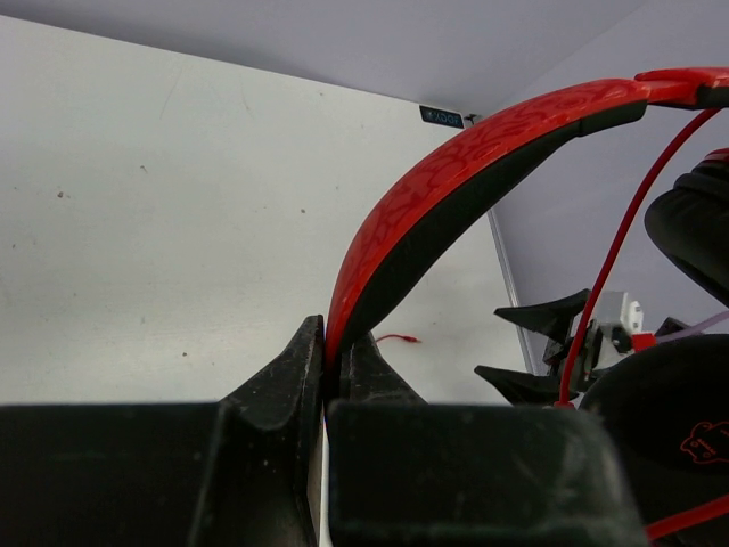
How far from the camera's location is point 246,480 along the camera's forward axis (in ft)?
0.171

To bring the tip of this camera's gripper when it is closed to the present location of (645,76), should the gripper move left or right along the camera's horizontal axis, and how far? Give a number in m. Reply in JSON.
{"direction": "right", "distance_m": 0.072}

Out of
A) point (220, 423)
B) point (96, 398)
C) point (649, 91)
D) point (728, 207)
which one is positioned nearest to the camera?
point (220, 423)

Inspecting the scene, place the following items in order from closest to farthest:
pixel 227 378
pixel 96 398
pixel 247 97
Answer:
pixel 96 398 < pixel 227 378 < pixel 247 97

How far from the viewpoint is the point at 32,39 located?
0.488m

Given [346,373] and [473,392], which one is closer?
[346,373]

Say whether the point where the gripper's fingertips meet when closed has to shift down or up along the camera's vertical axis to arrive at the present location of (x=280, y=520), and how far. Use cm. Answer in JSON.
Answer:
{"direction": "down", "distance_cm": 2.1}

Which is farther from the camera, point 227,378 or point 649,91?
point 227,378

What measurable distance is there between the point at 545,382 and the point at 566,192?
425 millimetres

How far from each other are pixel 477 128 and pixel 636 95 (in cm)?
3.3

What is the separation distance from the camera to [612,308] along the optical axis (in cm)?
45.3

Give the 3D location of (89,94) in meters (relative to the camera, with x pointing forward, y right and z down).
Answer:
(0.506, -0.305, -0.210)

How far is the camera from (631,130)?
691 mm

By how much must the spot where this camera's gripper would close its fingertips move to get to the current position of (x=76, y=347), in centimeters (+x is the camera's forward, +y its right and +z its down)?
(29.3, -27.4, 5.2)

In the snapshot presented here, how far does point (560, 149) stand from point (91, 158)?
724 millimetres

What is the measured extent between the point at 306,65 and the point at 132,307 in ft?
1.406

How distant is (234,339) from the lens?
529 millimetres

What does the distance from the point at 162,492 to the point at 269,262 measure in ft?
1.821

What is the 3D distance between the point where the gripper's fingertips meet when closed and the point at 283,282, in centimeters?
44.0

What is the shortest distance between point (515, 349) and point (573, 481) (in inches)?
31.96

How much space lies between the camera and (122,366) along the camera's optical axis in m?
0.460

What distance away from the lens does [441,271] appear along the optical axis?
738mm

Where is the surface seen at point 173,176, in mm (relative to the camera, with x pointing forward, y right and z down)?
(536, -220, -123)

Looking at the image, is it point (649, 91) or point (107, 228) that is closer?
point (649, 91)

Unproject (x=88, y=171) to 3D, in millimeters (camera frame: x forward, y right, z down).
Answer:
(487, -294, -117)

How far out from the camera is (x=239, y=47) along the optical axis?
0.602 m

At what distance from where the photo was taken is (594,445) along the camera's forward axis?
0.033 meters
